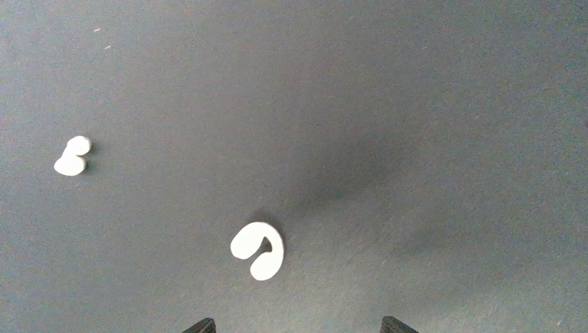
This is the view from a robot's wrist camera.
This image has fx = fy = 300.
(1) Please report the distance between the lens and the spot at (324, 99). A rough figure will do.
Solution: 0.17 meters.
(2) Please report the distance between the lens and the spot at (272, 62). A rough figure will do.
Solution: 0.18 meters.
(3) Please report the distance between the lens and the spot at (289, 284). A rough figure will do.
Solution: 0.16 meters.
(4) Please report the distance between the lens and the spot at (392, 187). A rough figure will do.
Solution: 0.15 meters.
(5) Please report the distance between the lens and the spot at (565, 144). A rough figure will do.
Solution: 0.13 meters.
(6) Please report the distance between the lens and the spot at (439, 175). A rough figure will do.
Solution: 0.14 meters.
